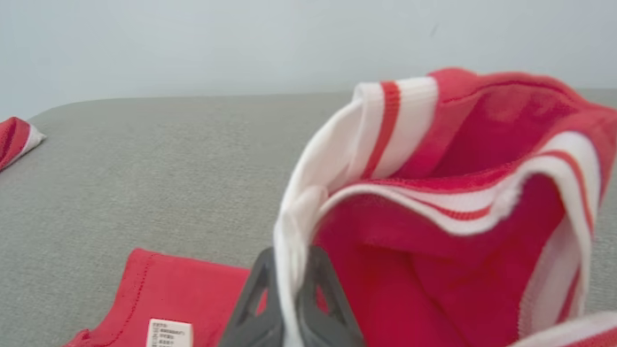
What is the depth value of point (116, 340)?
=> That's 24.9 cm.
Which one is closer up, point (53, 260) or point (0, 133)?
=> Pretty sure it's point (53, 260).
depth from camera for point (9, 283)
=> Approximately 32.3 cm.
Estimate the camera's range to point (197, 263).
=> I'd say 28.3 cm.
what is distance of point (556, 59) to the camera
=> I'd estimate 49.6 cm.
Distance of point (448, 57) from camera < 42 cm? Write 1 for yes and 0 for no.
=> 0
what's the real distance point (116, 340) to point (53, 260)
=> It's about 12.0 cm.
